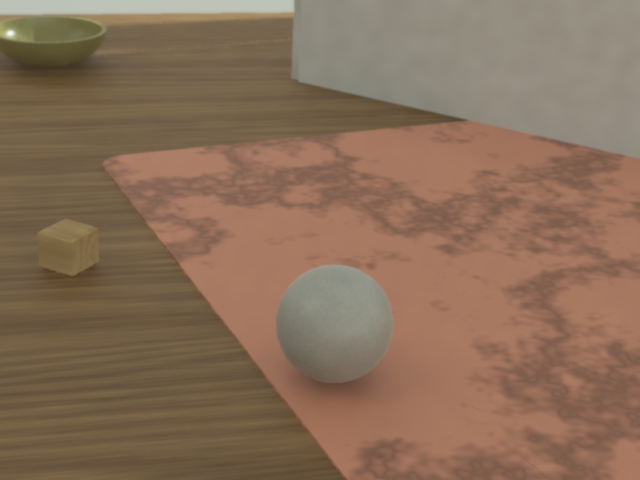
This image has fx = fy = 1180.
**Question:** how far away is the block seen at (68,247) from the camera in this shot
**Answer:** 0.499m from the camera.

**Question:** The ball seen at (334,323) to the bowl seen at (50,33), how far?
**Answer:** 0.517m

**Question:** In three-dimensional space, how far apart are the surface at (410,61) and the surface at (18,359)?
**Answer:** I'd say 0.384m.

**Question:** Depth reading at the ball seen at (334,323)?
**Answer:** The ball seen at (334,323) sits about 0.407m away.

